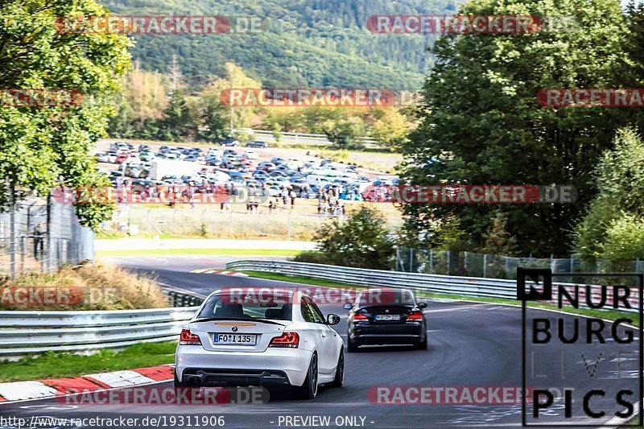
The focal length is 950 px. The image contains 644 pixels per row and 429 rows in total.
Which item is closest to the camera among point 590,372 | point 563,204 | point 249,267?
point 590,372

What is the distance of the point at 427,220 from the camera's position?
49375mm

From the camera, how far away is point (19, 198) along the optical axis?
2239 cm

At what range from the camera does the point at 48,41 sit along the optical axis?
20.8 metres

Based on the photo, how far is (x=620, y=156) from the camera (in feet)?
136

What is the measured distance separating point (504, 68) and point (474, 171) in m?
5.07

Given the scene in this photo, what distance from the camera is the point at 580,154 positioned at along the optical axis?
47250 mm

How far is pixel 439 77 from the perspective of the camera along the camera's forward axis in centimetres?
4934

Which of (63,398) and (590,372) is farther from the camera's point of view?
(590,372)

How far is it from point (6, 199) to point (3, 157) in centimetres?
213

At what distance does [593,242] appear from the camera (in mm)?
40312

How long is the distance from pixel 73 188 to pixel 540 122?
29.3 metres

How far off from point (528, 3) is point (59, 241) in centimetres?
2865

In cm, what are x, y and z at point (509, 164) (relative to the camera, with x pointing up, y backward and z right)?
(242, -4603, 910)

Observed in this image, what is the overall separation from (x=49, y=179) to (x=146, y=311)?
3.75 meters

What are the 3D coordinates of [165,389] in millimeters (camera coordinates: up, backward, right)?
(-2477, -13414, -2210)

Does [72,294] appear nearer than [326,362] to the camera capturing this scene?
No

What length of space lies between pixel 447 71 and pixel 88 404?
39.8 meters

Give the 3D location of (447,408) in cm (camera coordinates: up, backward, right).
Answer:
(-239, -1172, 154)

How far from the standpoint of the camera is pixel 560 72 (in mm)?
45875

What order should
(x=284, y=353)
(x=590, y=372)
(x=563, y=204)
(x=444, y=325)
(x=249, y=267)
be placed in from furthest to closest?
(x=249, y=267), (x=563, y=204), (x=444, y=325), (x=590, y=372), (x=284, y=353)

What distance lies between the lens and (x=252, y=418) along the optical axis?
34.8ft
